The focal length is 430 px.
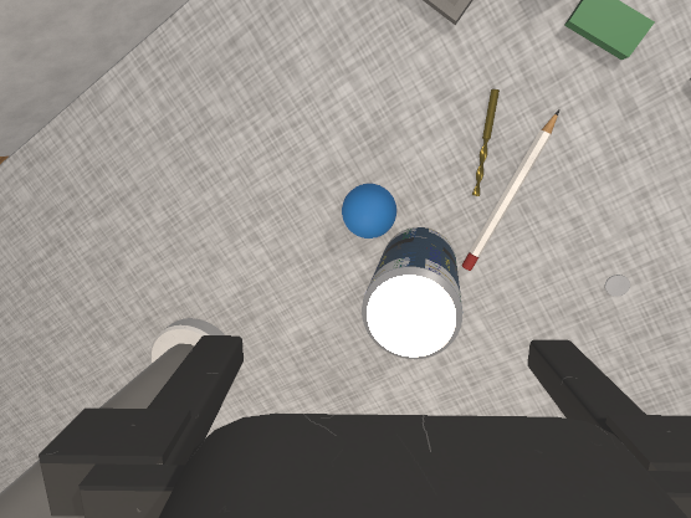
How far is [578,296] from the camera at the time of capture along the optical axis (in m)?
0.374

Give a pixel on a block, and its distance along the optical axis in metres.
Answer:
[609,22], 0.300 metres

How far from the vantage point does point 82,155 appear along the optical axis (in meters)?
0.434

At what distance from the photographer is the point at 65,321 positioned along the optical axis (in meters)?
0.501

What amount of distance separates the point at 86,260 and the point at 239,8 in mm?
303

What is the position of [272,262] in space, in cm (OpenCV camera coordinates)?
(-7.1, 0.4, 42.5)

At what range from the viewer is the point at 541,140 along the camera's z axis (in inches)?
13.20

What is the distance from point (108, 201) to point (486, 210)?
0.369m

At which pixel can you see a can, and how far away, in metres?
(414,296), 0.275 metres

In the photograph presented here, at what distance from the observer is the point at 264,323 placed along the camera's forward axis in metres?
0.447

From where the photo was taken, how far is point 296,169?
393 millimetres

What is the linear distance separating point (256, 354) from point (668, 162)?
0.409 m

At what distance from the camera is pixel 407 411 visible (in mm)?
443

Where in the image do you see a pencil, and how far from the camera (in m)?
(510, 193), 0.352 m

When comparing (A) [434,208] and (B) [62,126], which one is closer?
(A) [434,208]

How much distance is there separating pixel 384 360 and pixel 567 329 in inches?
6.73

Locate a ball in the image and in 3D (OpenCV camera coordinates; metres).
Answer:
(369, 210), at (0.019, -0.038, 0.343)

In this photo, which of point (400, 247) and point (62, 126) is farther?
point (62, 126)

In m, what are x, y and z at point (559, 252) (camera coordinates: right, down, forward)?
(0.184, -0.005, 0.366)

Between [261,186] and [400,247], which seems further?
[261,186]

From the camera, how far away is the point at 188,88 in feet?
1.284

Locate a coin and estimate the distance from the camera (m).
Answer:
(617, 285), 0.362 m
